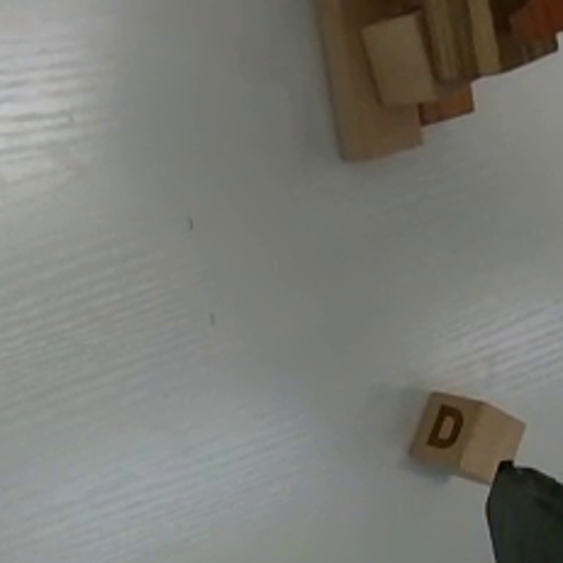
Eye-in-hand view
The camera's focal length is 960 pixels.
### is the tan block at pixel [469, 437] thinner than 2 centimeters across
Answer yes or no.
No

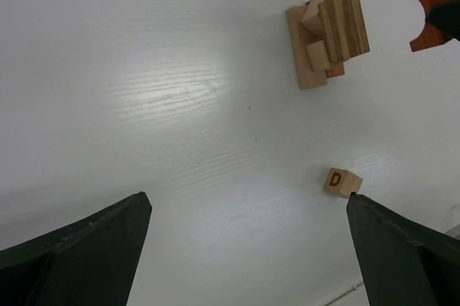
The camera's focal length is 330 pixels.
### is the tan cube at pixel [342, 183] thinner than 9.1 centimeters across
Answer yes or no.
Yes

